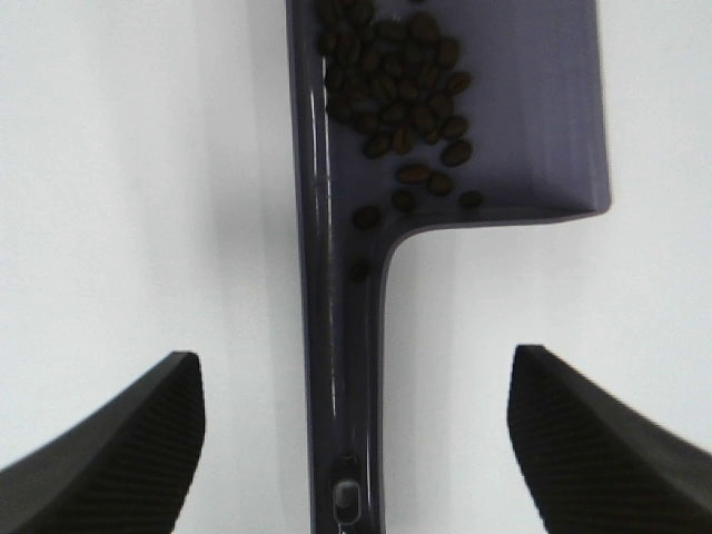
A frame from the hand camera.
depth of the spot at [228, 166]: 19.0 cm
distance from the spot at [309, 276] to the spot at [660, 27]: 15.1 cm
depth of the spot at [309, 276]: 20.3 cm
